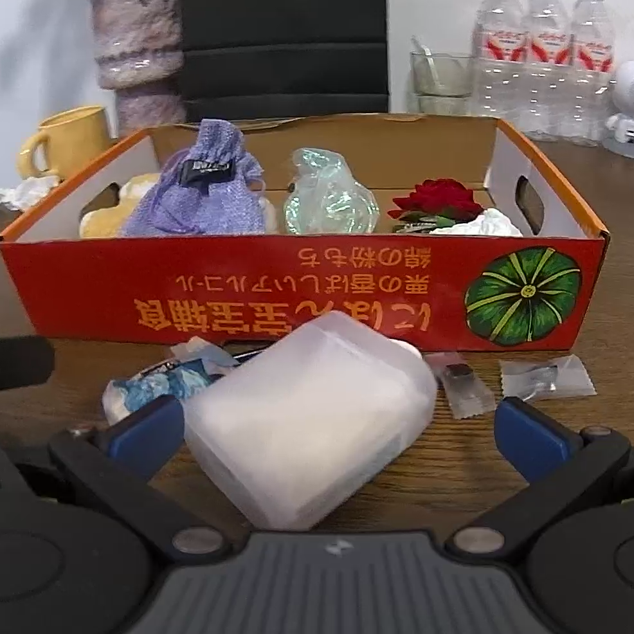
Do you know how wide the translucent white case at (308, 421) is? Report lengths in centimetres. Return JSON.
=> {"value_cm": 9.1}
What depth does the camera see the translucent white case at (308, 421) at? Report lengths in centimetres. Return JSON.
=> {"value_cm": 16.4}
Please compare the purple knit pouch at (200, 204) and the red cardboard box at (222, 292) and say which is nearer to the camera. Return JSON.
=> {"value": "red cardboard box"}
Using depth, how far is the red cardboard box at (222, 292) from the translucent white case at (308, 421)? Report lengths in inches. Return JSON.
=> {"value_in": 3.6}
